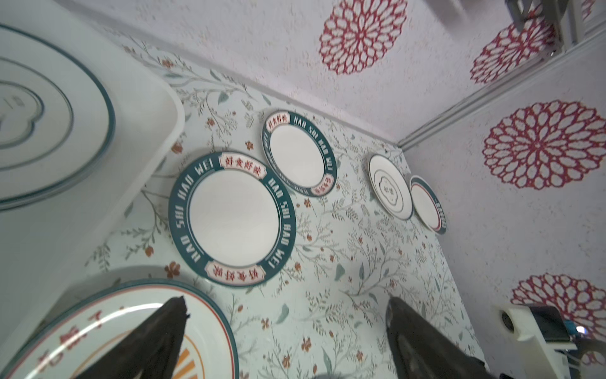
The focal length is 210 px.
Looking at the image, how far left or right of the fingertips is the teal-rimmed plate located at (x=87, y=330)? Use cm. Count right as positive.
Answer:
-16.5
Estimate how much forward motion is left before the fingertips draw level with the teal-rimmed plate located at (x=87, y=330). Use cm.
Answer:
4.9
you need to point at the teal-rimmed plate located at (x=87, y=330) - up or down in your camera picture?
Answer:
down
